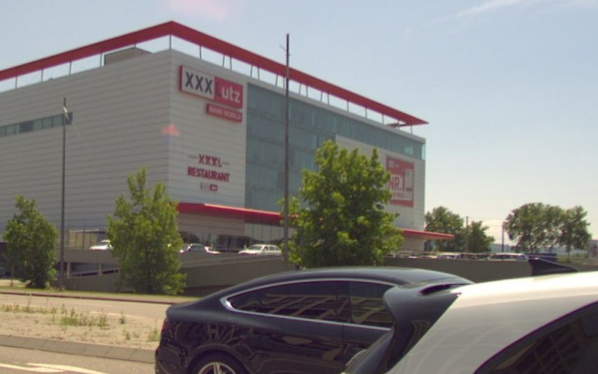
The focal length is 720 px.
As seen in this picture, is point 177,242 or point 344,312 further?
point 177,242

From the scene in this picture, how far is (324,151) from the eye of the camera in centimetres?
3716

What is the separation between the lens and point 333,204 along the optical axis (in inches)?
1392

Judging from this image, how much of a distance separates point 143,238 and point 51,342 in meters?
31.5

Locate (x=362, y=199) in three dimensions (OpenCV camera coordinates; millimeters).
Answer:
(2876, 628, 36030)

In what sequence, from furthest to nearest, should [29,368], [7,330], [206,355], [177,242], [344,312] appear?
1. [177,242]
2. [7,330]
3. [29,368]
4. [206,355]
5. [344,312]

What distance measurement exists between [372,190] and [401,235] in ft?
8.03

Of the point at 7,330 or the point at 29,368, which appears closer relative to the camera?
the point at 29,368

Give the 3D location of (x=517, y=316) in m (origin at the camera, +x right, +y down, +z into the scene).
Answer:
(0.66, 0.40, 2.43)

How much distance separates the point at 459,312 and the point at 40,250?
1984 inches

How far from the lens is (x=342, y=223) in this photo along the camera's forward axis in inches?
1377

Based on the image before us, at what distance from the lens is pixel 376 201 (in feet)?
118

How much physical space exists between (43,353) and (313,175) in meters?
25.5

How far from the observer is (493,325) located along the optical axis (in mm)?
2368

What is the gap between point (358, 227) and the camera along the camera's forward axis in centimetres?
3626

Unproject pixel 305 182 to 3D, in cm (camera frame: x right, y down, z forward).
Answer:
(23, -19, 3616)

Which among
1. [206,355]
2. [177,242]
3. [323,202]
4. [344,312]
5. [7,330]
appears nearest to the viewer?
[344,312]

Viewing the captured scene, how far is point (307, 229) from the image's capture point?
1504 inches

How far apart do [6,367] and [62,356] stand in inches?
64.2

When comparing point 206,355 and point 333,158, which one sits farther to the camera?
point 333,158

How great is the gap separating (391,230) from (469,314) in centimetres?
3344

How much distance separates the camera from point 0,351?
1089 centimetres

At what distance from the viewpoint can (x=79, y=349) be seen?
421 inches
